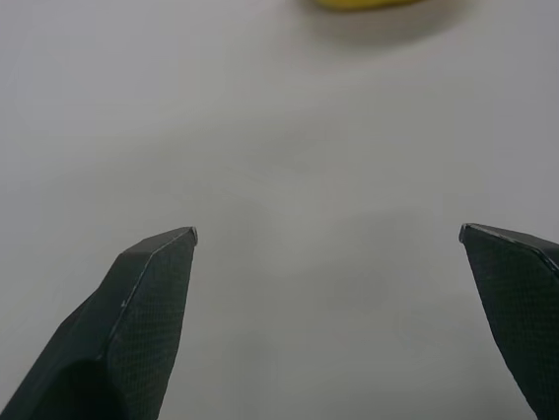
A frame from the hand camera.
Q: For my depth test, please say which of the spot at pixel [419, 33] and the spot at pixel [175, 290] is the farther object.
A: the spot at pixel [419, 33]
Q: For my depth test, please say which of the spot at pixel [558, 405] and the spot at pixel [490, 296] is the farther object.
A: the spot at pixel [490, 296]
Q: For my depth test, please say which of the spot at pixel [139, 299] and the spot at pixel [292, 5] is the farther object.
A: the spot at pixel [292, 5]
